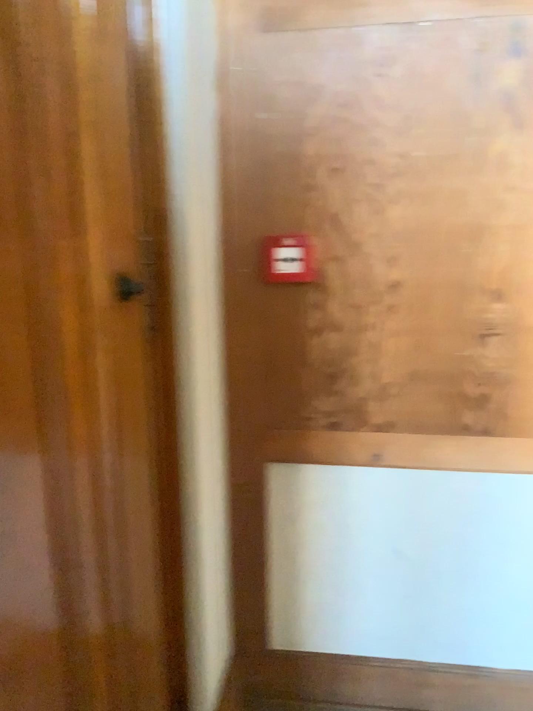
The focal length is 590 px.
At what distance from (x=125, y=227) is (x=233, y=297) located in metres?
0.54

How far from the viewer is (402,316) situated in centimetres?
166

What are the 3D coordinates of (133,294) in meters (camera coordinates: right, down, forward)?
(-0.29, -0.12, 1.31)

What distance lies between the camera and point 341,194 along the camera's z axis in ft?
5.31

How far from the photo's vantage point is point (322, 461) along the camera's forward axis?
179 centimetres

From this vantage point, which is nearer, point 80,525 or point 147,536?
point 80,525

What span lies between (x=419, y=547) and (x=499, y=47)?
55.7 inches

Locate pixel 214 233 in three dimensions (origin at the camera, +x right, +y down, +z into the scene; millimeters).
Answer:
(-139, -308, 1594)

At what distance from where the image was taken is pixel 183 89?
1408 millimetres

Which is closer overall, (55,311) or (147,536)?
(55,311)

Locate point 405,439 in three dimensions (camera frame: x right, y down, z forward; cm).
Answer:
(41, 27, 173)

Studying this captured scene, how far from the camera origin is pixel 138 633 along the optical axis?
4.48 feet

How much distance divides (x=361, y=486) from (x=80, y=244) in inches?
45.5

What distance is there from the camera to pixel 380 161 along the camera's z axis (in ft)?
5.20

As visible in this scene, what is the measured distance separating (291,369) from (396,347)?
0.31 metres

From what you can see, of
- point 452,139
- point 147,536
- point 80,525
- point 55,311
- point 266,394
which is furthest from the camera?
point 266,394

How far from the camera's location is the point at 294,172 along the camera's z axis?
5.34ft

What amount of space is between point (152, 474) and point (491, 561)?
3.51 ft

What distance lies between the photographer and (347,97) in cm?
157

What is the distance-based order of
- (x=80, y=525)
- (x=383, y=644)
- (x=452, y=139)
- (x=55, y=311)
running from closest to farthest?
(x=55, y=311) < (x=80, y=525) < (x=452, y=139) < (x=383, y=644)

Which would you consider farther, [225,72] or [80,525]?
[225,72]

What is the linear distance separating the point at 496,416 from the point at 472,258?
1.49 ft

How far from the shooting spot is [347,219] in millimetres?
1630
